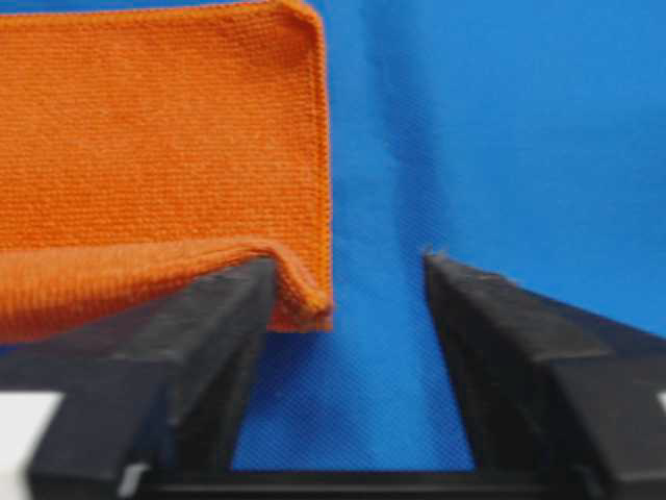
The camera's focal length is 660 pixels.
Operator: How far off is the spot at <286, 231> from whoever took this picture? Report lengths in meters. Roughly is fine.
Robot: Approximately 0.20m.
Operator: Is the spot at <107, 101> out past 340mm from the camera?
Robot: no
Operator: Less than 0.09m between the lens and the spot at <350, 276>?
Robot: no
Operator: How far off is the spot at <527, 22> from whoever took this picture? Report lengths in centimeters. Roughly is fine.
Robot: 23cm or so.
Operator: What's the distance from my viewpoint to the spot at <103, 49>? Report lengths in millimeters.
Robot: The camera is 215mm from the spot at <103, 49>.
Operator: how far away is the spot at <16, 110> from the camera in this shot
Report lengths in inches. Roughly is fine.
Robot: The spot at <16, 110> sits about 8in away.
